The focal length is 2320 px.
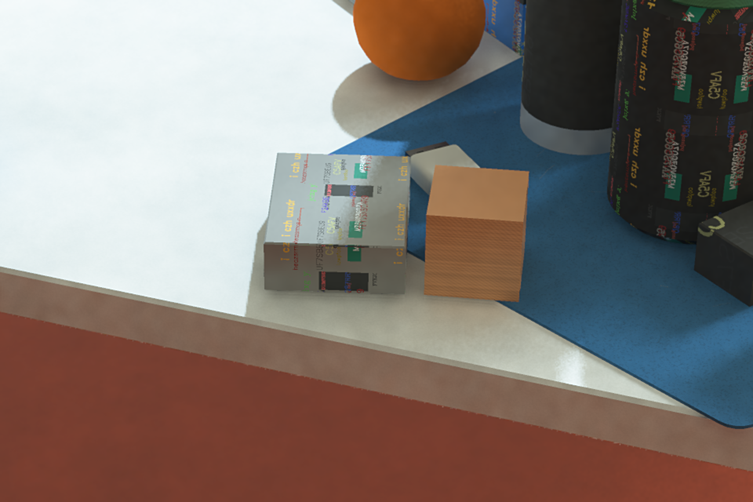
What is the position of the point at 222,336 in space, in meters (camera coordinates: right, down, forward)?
(-0.074, 0.041, 1.117)

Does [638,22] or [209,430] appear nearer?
[638,22]

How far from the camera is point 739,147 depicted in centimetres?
112.8

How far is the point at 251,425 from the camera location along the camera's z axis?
2066mm

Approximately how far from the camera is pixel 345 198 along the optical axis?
3.746ft

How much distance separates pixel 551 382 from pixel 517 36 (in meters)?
0.31

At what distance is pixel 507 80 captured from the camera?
4.267ft

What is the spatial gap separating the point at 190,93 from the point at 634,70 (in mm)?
280

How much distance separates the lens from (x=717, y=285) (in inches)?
44.57

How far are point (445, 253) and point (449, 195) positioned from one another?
0.092ft

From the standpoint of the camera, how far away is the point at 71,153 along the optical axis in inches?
48.49

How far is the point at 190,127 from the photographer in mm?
1256

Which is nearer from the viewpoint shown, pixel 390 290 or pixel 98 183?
pixel 390 290

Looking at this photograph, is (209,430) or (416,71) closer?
(416,71)

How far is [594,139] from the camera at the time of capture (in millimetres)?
1229

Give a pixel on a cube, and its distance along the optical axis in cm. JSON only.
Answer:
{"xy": [475, 233], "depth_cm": 110.0}

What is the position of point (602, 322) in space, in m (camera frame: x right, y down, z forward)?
(0.108, 0.034, 1.105)

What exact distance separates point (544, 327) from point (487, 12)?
0.974 feet
